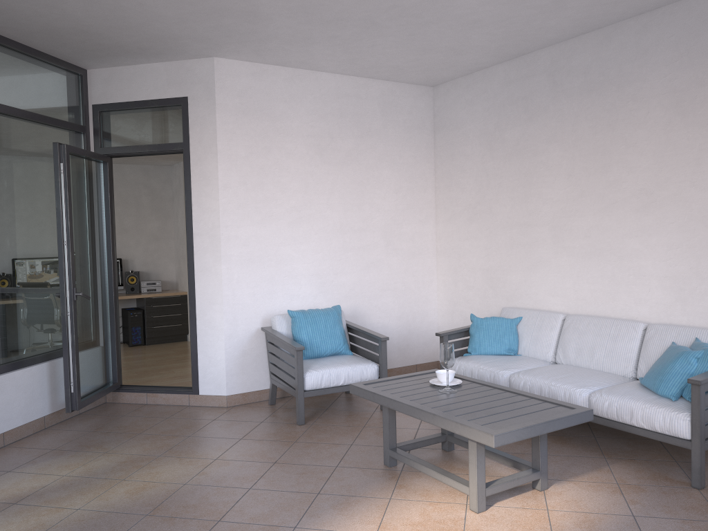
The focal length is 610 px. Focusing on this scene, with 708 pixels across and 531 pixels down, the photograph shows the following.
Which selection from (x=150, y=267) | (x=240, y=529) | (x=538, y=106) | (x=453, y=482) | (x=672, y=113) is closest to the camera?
(x=240, y=529)

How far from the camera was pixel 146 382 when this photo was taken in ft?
21.6

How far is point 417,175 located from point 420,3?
2.32 meters

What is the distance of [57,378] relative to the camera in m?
4.81

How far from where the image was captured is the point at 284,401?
17.4 ft

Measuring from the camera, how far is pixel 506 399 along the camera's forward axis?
342 cm

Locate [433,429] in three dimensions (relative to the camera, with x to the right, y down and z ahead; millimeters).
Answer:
(576, 1179, 4422)

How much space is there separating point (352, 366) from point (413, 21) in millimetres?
2595

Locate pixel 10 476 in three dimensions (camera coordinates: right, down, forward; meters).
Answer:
(-2.09, 1.28, 3.73)

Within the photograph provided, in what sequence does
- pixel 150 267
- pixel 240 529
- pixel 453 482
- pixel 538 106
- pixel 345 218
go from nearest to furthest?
pixel 240 529
pixel 453 482
pixel 538 106
pixel 345 218
pixel 150 267

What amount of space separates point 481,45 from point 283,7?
5.70 feet

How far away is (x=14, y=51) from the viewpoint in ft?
14.8

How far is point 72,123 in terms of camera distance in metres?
5.09

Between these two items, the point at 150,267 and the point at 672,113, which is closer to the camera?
the point at 672,113

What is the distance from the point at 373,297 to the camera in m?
5.90

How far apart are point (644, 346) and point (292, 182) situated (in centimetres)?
309

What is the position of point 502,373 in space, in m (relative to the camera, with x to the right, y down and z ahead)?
(1.09, 0.79, 4.49)

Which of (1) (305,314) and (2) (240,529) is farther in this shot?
(1) (305,314)

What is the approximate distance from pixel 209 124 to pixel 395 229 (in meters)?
2.04

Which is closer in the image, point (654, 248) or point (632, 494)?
point (632, 494)

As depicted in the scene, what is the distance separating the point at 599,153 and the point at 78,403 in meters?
4.36

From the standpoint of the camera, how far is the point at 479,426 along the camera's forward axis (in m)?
2.93

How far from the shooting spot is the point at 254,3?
3.90m
